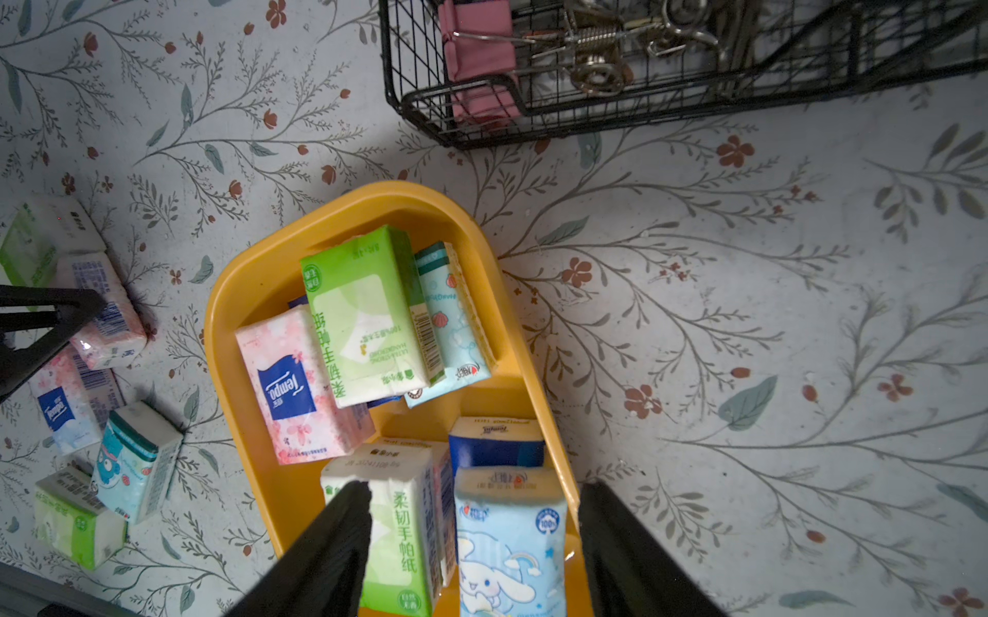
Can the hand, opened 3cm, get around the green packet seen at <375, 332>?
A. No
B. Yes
A.
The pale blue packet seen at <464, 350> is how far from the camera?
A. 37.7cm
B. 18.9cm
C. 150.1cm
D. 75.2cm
B.
